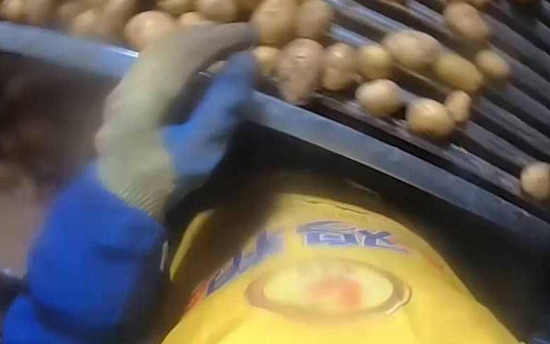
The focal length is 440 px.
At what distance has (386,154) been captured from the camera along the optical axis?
1.283 ft

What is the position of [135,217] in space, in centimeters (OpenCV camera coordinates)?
(-9.2, 2.6, 28.0)

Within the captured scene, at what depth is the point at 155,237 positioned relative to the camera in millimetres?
285

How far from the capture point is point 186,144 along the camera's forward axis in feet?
0.892

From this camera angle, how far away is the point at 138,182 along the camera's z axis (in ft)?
0.904

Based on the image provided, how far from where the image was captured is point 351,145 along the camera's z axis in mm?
390

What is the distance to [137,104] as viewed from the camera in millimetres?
260

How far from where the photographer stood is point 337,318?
0.179m

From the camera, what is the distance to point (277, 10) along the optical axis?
1.257 ft

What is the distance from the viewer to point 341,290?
8.36 inches
